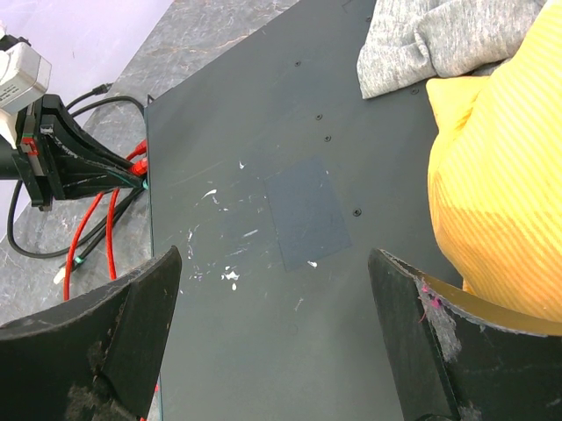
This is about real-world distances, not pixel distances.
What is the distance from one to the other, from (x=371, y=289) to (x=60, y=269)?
41.5cm

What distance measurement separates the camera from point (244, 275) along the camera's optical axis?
10.15 inches

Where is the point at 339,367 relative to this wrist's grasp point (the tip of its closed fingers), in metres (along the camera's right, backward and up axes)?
(0.037, -0.054, -0.072)

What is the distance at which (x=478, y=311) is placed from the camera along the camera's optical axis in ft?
0.268

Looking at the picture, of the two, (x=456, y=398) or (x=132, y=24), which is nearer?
(x=456, y=398)

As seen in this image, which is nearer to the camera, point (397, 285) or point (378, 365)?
point (397, 285)

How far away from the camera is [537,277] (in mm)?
107

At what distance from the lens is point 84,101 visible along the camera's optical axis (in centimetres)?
59.0

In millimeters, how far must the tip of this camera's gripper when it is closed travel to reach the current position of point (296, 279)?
93

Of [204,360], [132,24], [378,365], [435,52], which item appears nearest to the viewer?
[378,365]

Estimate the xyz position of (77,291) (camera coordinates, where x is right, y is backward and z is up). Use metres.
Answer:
(-0.245, -0.413, -0.098)

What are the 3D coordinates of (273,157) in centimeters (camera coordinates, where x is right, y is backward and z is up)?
(-0.5, -28.6, 4.5)

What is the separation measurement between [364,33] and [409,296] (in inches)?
10.01

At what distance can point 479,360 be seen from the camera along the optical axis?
2.73 inches

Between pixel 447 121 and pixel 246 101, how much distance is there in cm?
19.7

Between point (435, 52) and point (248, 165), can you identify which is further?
point (248, 165)

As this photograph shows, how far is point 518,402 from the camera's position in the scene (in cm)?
6.2

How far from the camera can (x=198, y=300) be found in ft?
0.885

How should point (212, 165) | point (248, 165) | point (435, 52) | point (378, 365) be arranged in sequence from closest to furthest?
point (378, 365)
point (435, 52)
point (248, 165)
point (212, 165)

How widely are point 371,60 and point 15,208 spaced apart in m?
0.567

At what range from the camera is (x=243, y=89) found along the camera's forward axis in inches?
13.21

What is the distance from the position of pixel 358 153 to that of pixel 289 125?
0.234ft

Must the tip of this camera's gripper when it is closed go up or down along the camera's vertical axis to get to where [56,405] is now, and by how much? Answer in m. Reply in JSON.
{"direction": "down", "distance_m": 0.018}

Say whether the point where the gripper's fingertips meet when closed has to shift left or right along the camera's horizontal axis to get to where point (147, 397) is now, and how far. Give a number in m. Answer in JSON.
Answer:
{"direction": "left", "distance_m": 0.041}

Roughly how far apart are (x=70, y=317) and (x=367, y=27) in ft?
0.988

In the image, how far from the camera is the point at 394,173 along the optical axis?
230 mm

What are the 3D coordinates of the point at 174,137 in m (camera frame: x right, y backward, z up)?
(-0.110, -0.359, 0.078)
